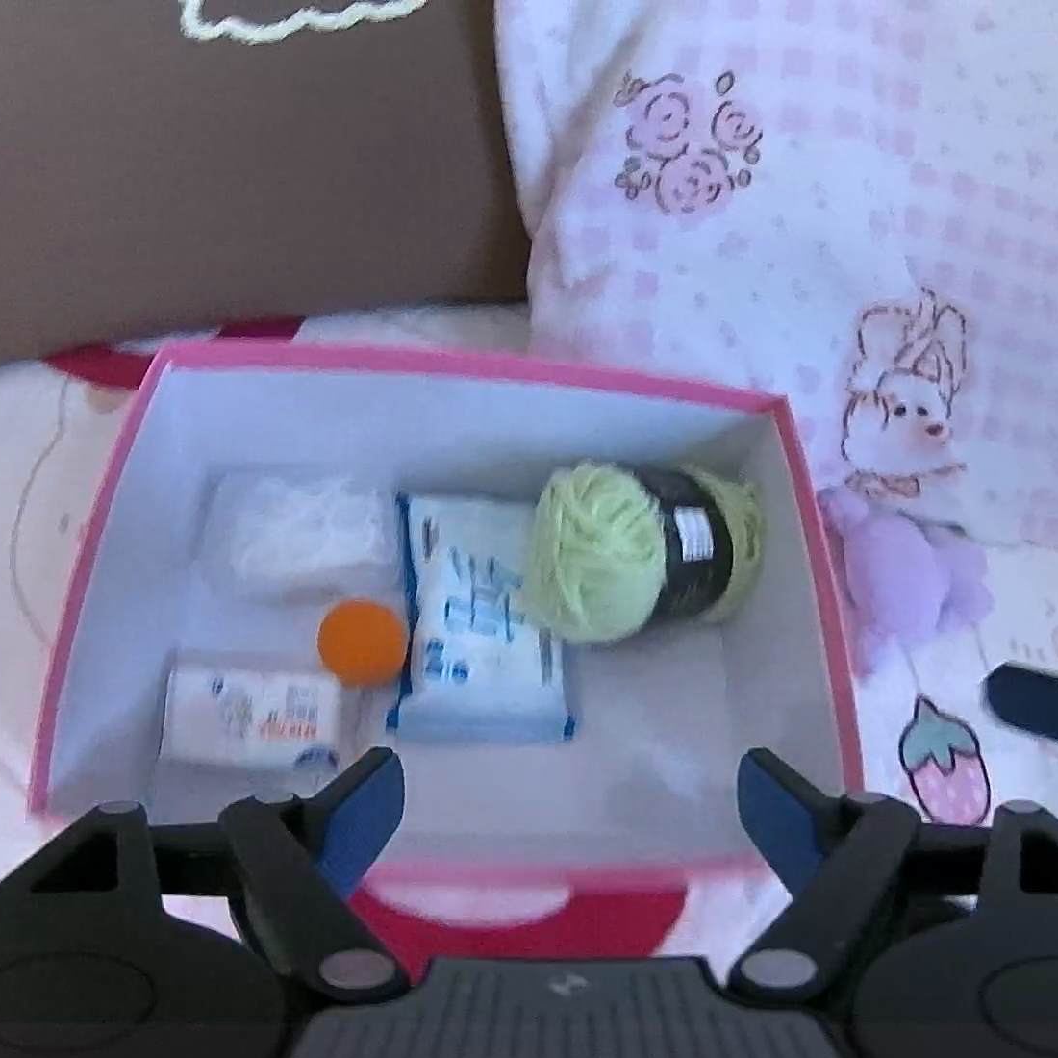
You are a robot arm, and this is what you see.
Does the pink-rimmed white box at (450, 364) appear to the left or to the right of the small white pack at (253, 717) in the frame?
right
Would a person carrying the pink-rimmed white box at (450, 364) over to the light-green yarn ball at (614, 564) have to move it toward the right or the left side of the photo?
right
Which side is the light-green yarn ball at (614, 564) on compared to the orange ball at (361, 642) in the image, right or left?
right
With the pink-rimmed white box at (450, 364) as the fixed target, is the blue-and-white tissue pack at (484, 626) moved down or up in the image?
up
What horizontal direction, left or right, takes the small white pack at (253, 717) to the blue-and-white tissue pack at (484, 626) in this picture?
right
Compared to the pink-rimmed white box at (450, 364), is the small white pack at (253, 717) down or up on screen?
down
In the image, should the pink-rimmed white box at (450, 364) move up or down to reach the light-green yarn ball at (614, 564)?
down
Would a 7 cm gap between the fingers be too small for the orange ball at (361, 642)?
no
